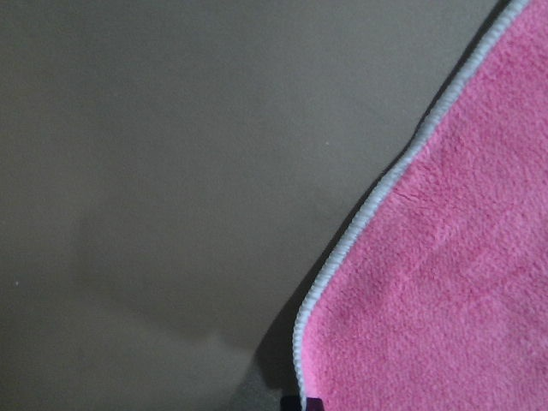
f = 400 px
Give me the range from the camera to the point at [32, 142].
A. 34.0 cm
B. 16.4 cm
B. 16.4 cm
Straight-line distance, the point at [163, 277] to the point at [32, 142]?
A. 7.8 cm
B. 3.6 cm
A. 7.8 cm
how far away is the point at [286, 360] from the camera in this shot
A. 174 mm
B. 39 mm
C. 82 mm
A. 174 mm
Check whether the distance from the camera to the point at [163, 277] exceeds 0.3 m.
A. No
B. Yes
A. No
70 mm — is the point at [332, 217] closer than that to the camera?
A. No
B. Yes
A. No
